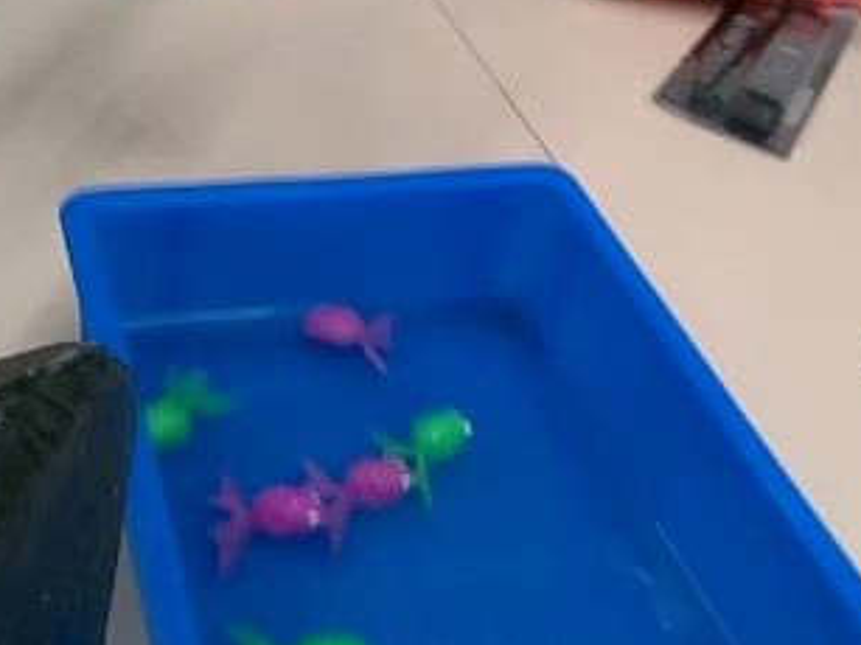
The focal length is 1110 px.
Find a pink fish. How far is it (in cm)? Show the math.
Position in the image: (281, 514)
Edges: (220, 525), (343, 525)
Size in pixels = 343 - 220 = 123 px
Physical size: about 3.8 cm
Depth = focal length * physical size / size in pixels = 1110 * 3.8 / 123 = 34.3 cm
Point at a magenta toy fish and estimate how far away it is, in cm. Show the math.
Position in the image: (337, 326)
Edges: (303, 322), (390, 344)
Size in pixels = sqrt((390 - 303)^2 + (344 - 322)^2) = 90 px
Physical size: about 3.4 cm
Depth = focal length * physical size / size in pixels = 1110 * 3.4 / 90 = 41.9 cm
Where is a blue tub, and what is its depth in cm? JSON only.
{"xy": [618, 621], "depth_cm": 34.4}
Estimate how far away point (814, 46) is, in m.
0.72
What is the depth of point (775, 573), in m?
0.33
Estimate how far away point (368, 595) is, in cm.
33.1
